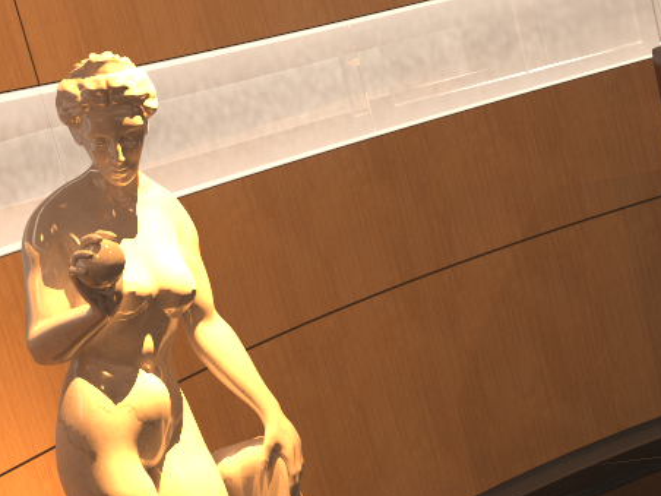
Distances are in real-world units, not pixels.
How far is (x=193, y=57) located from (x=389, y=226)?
3.08 ft

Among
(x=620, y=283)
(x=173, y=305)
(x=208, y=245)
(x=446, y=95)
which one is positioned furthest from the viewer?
(x=620, y=283)

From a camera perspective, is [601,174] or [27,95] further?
[601,174]

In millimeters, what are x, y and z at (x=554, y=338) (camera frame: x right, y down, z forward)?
(840, 341, 4865)

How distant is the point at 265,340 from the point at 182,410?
1.22 meters

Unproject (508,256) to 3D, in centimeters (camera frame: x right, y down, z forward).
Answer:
(65, 3, 477)

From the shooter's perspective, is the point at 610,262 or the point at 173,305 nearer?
the point at 173,305

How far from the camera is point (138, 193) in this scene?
283 cm

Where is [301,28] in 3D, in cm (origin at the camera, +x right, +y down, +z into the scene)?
(-9, -72, 433)

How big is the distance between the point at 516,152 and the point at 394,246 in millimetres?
636

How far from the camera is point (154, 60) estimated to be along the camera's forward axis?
3903 mm

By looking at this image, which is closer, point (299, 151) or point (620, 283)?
point (299, 151)

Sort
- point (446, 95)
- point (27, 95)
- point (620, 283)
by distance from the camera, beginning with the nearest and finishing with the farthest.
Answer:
point (27, 95) → point (446, 95) → point (620, 283)

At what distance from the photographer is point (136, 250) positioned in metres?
2.77

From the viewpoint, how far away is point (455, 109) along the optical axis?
468 cm

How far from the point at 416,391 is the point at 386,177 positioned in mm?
752

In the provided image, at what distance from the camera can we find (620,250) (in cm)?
497

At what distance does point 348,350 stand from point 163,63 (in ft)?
3.75

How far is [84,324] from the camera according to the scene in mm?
2530

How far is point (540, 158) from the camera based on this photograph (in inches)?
190

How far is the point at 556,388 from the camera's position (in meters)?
4.87

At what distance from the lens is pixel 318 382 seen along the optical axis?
426 centimetres

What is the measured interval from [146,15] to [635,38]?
1.99m
